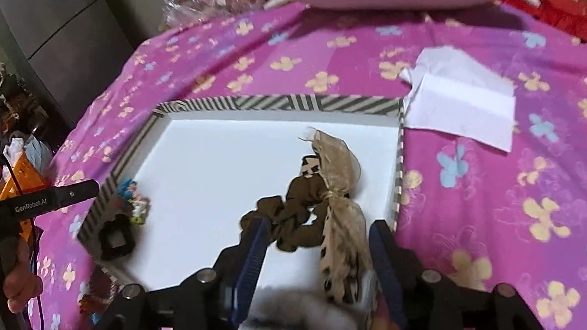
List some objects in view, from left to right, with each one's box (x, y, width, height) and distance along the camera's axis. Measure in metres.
- black hair clip: [99, 213, 36, 48], 0.239 m
- small colorful figurine: [117, 179, 20, 22], 0.272 m
- small colorful figurine: [129, 193, 20, 32], 0.247 m
- white paper: [400, 46, 115, 106], 0.233 m

